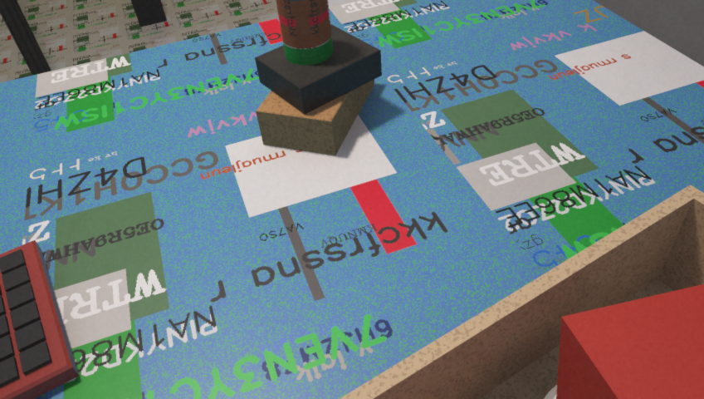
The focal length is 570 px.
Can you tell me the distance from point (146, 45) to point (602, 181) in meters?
2.385

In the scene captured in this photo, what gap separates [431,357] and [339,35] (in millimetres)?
344

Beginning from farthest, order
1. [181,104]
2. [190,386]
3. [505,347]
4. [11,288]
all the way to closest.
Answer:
[181,104] > [11,288] > [190,386] > [505,347]

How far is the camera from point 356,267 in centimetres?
40.7

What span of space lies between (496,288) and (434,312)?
47 millimetres

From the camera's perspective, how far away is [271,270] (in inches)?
16.16

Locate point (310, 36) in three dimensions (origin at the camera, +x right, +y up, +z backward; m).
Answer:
(-0.034, 0.133, -0.473)

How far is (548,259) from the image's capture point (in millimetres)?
399

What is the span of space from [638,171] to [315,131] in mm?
263

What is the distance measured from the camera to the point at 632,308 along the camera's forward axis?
23.0 cm

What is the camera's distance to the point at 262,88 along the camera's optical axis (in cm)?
58.9

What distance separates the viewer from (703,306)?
8.87 inches

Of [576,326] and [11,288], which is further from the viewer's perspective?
[11,288]

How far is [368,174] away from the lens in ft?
1.571

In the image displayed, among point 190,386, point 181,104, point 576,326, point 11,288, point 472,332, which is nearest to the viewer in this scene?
point 576,326

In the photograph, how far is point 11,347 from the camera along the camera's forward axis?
0.359 metres

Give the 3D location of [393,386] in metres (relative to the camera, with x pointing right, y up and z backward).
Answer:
(0.019, -0.083, -0.257)

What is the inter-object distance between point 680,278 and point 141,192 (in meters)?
0.406

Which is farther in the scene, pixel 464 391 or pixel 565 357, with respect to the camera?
pixel 464 391

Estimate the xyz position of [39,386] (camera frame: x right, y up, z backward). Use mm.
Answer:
(-188, -112, -345)

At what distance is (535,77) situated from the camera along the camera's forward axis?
56.5 cm

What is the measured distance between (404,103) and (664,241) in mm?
274
